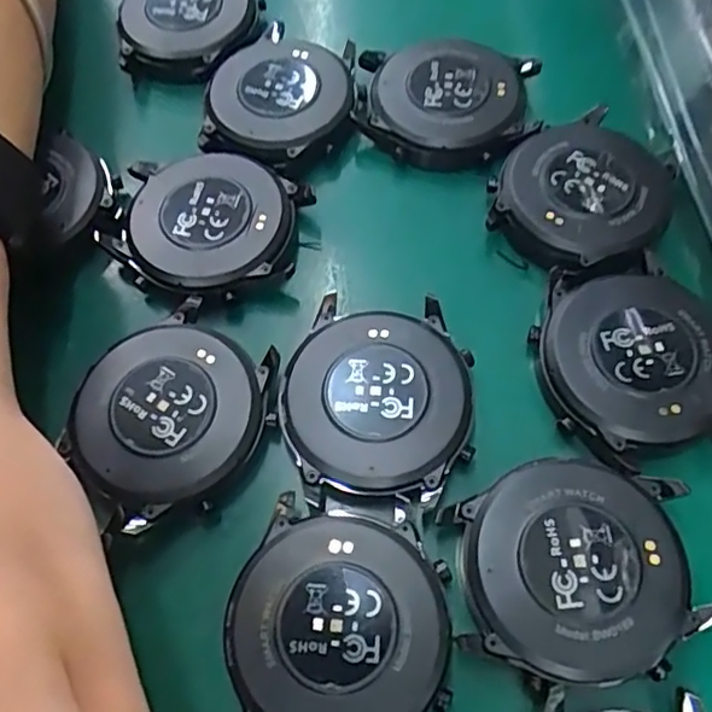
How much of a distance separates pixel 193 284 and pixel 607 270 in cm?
10.5

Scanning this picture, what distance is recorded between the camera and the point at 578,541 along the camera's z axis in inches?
5.56

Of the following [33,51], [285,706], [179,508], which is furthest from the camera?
[33,51]

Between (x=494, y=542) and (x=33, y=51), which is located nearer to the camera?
(x=494, y=542)

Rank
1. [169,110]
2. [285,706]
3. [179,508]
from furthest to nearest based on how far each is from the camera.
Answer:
1. [169,110]
2. [179,508]
3. [285,706]

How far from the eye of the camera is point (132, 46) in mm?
219

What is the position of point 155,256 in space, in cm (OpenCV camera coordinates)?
(-5.3, -2.6, 17.9)

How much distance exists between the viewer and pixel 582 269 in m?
0.17

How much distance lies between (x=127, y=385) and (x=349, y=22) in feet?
0.97

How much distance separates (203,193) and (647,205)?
11.8 cm

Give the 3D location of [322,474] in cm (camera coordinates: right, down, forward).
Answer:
(-0.7, 2.7, 15.3)

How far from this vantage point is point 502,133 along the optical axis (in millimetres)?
194

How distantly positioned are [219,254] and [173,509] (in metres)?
0.07

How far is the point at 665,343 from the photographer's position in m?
0.16

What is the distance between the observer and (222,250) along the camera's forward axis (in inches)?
7.00

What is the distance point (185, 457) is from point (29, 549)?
40mm

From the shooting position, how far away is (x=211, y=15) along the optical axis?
0.735 feet

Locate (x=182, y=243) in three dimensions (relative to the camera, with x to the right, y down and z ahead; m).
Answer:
(-0.046, -0.030, 0.180)

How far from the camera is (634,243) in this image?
0.17m

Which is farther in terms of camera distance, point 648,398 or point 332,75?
point 332,75

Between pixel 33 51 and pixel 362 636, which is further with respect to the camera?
pixel 33 51

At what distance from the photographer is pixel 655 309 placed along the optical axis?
0.534 ft

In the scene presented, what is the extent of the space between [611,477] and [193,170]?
136 millimetres
